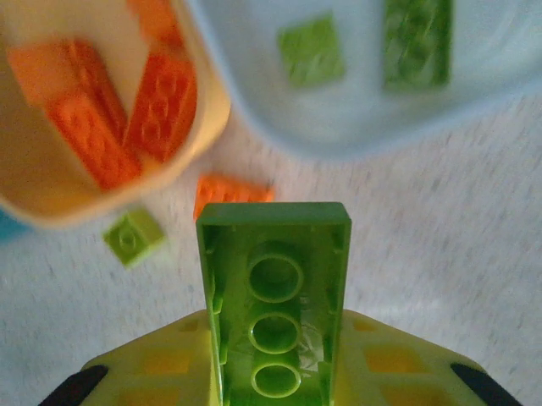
Distance from the point at (208,331) to the white tub at (364,118)?
Options: 0.161 m | 0.082 m
Answer: 0.161 m
Could you estimate how far the point at (407,277) is from the camera?
Options: 0.144 m | 0.216 m | 0.096 m
Answer: 0.216 m
From where this photo was taken, how far away is the white tub at (364,118)?
Options: 0.197 m | 0.386 m | 1.483 m | 0.757 m
Answer: 0.197 m
Work out how far the point at (337,155) is from the camera's viewpoint.
Options: 0.109 m | 0.030 m | 0.206 m | 0.057 m
Answer: 0.206 m
